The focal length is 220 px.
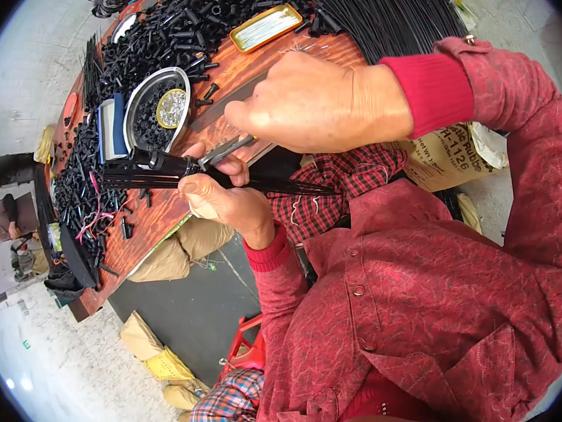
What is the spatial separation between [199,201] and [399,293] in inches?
8.83

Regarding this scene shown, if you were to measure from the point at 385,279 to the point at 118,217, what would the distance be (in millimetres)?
684

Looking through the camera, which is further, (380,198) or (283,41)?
(380,198)

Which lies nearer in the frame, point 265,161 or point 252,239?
point 252,239

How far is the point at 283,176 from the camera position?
67.6cm

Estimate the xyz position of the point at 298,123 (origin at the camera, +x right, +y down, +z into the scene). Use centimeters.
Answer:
(1.1, -5.8, 13.6)

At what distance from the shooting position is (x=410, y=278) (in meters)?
0.167

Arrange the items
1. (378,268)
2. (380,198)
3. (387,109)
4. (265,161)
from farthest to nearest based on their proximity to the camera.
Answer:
(265,161), (380,198), (378,268), (387,109)

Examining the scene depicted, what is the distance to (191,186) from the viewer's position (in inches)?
7.47

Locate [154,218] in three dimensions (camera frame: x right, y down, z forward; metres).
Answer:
(-0.319, 0.020, 0.480)

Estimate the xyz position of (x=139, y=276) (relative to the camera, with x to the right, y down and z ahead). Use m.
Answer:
(-0.684, 0.321, 0.848)

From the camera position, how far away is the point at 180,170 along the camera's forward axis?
18.3 cm

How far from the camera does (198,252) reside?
1.095 m

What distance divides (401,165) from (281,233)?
0.371 m

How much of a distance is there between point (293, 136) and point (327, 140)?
2.4 centimetres

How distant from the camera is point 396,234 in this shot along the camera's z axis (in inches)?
9.56

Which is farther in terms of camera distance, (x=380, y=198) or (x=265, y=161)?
(x=265, y=161)

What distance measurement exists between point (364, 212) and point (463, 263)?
282 millimetres

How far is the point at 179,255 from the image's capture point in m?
0.930

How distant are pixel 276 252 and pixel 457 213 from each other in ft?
3.902

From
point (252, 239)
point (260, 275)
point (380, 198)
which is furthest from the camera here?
point (380, 198)

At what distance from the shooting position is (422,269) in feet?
0.517

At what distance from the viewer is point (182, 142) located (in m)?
0.416
